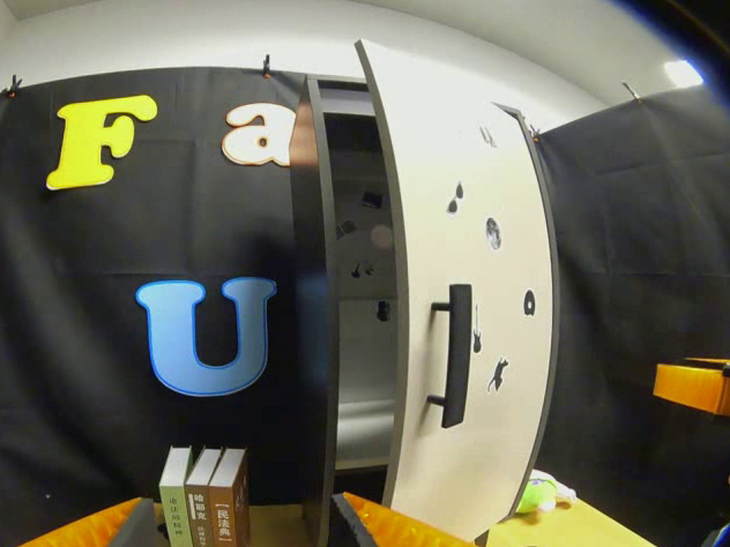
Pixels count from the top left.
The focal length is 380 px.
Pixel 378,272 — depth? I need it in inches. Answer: about 32.8in
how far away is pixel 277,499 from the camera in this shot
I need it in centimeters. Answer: about 76.3cm
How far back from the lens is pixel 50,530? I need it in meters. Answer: about 0.461m
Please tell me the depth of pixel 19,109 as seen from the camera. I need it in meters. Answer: about 0.575m
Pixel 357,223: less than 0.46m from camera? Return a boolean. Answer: false
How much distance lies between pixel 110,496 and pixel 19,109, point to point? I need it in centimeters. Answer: about 125.2cm
